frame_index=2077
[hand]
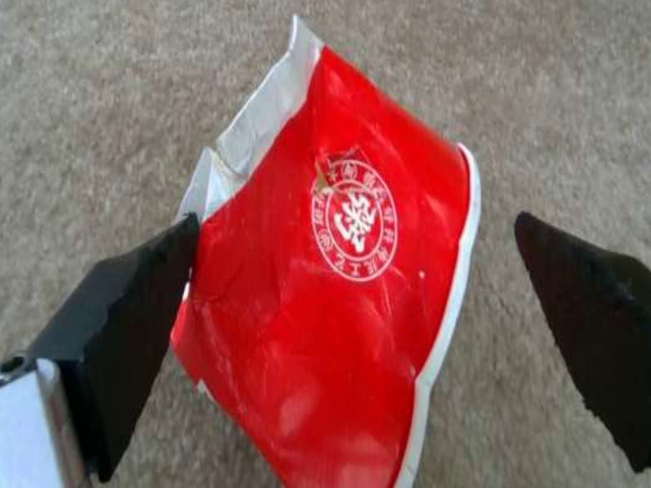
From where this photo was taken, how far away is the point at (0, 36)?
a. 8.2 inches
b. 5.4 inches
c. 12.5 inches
a

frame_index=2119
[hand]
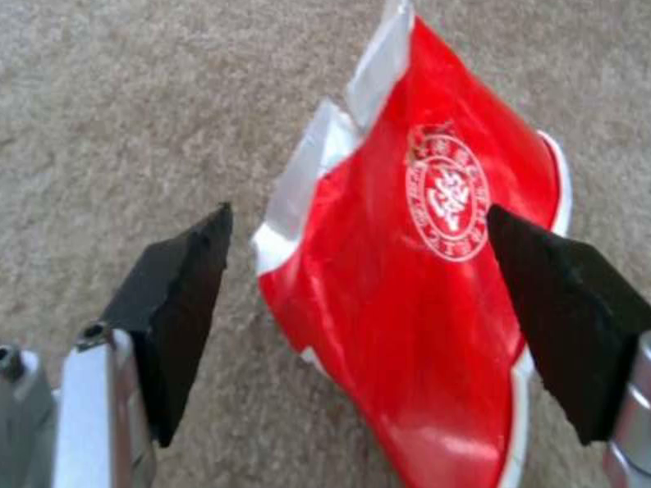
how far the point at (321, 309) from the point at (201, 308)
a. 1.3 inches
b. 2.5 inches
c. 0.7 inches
a

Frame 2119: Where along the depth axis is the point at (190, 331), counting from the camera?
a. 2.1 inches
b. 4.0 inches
b

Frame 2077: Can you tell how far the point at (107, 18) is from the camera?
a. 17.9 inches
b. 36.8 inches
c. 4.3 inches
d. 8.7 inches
d

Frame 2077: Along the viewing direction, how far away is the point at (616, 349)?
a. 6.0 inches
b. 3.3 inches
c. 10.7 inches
b

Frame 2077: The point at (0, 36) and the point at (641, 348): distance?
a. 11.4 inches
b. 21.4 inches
a

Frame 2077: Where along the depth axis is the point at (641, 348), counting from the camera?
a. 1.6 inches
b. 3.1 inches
b

